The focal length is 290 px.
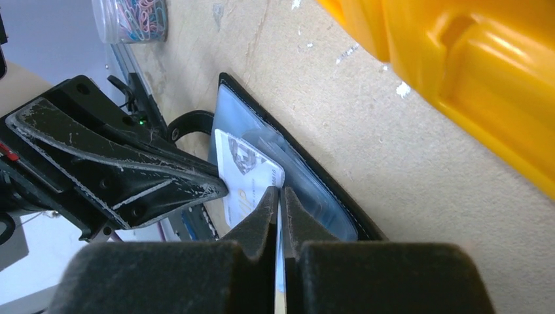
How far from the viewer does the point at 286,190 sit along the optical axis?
135 millimetres

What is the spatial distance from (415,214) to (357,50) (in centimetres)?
6.9

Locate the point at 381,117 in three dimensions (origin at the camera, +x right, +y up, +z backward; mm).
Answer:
(39, 18, -113)

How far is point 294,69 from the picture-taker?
0.147m

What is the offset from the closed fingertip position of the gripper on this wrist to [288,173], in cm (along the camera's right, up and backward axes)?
(0.5, 0.9, -0.7)

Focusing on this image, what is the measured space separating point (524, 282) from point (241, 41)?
17.9cm

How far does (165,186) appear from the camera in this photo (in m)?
0.190

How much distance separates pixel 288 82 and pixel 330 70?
0.031 meters

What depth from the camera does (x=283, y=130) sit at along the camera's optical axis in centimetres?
16.3

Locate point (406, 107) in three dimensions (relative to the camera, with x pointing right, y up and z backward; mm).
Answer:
(45, 20, -104)

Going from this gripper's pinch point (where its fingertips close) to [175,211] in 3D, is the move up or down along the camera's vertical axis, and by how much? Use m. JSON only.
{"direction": "down", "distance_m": 0.020}

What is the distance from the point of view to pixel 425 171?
0.103m

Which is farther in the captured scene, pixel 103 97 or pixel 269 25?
pixel 103 97

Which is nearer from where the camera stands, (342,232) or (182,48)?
(342,232)

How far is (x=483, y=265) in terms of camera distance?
0.094 metres

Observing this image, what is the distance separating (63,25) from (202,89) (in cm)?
44.7

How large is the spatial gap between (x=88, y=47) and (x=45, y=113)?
1.628 ft

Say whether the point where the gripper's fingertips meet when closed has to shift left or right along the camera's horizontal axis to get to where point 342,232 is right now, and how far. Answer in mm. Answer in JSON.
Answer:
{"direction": "right", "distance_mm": 31}

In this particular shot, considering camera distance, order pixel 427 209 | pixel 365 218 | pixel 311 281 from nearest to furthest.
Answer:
pixel 311 281 < pixel 427 209 < pixel 365 218

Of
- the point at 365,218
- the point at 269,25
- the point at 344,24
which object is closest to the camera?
the point at 344,24

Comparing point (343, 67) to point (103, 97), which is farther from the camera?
point (103, 97)

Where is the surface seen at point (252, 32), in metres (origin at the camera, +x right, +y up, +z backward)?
(-0.018, 0.078, -0.170)

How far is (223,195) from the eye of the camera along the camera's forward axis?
188 mm

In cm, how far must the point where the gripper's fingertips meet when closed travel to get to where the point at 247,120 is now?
5.6

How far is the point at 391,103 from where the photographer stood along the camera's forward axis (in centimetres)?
10.8

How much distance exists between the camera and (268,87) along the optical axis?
0.169 meters
